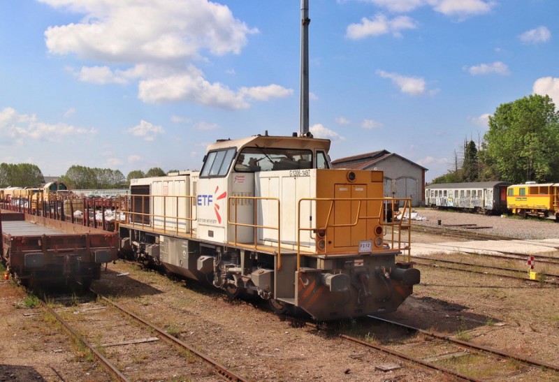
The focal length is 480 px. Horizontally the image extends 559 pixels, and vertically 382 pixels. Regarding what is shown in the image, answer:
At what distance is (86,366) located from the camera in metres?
6.26

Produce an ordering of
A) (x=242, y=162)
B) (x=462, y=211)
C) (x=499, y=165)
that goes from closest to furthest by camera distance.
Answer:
(x=242, y=162) → (x=462, y=211) → (x=499, y=165)

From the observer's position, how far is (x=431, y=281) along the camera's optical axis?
40.8ft

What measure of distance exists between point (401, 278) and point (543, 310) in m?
3.47

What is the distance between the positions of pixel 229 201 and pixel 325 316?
2890mm

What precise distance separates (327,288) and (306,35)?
10.9 metres

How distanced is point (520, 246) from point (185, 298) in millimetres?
15600

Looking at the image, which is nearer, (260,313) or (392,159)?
(260,313)

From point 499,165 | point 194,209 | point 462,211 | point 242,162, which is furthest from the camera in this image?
point 499,165

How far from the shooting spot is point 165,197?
12547 mm

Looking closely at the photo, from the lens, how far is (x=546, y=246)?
20.7m

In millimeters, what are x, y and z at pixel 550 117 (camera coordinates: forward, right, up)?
(53469, 30069, 8127)

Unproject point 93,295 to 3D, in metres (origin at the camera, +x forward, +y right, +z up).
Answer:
(10.62, -4.10, -2.29)

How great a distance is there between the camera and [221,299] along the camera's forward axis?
34.0ft

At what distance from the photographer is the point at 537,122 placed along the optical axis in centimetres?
5322

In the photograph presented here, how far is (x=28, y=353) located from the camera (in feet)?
22.3

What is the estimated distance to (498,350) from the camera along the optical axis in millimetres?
6781

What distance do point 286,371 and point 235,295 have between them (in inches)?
153

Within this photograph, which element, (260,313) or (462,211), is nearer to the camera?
(260,313)

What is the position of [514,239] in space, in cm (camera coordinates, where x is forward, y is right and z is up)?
(2311, 1126, -234)

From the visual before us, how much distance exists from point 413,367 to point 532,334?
109 inches

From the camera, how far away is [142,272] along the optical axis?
45.4ft

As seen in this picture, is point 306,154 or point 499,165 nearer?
point 306,154
